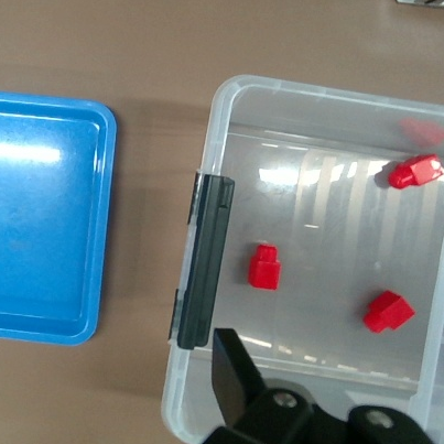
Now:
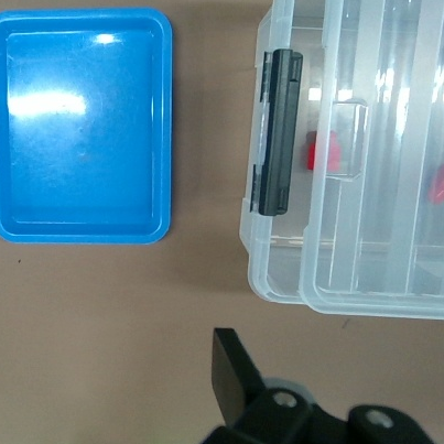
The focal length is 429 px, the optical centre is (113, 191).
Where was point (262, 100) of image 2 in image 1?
[190, 223]
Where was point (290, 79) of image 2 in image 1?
[219, 205]
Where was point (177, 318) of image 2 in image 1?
[98, 428]
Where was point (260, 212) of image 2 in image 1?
[178, 342]
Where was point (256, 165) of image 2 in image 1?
[178, 290]
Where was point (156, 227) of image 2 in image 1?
[83, 328]
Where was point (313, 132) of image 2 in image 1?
[253, 245]
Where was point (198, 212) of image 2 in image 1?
[130, 314]
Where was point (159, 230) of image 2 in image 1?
[85, 332]
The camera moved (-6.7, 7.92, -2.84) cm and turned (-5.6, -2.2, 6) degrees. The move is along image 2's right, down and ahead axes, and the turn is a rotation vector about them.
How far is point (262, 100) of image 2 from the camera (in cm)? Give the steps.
In image 1: (190, 223)
Lens distortion: small
Without the rotation = (190, 223) rotated by (5.6, 2.2, -6) degrees = (208, 172)
Disparity in y = 172 - 100 = 72 px
Pixels from centre = 172 - 191 = -19 px
Depth = (focal length * move down - pixels from centre * move ahead) / disparity = (429 * 7.92 - (-19) * (-2.84)) / 72 = (3397.68 - 53.96) / 72 = 3343.72 / 72 = 46.4 cm
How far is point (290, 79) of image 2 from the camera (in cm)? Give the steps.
In image 1: (219, 205)
Lens distortion: small
Without the rotation = (219, 205) rotated by (5.6, 2.2, -6) degrees = (236, 151)
Disparity in y = 151 - 79 = 72 px
Pixels from centre = 151 - 191 = -40 px
Depth = (focal length * move down - pixels from centre * move ahead) / disparity = (429 * 7.92 - (-40) * (-2.84)) / 72 = (3397.68 - 113.6) / 72 = 3284.08 / 72 = 45.6 cm
